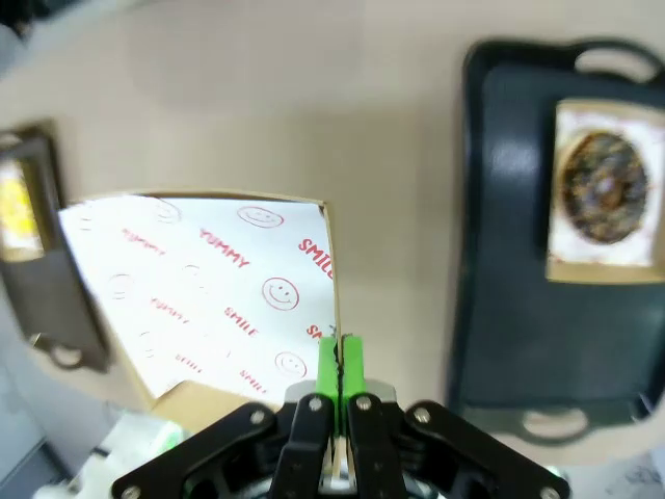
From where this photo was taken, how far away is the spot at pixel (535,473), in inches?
~2.7 in

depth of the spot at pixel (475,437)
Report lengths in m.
~0.085 m

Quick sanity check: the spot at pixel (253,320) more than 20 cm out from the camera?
nope

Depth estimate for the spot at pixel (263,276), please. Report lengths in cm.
~14.4 cm

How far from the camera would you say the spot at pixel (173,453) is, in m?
~0.079 m

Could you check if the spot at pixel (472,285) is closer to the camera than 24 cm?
nope

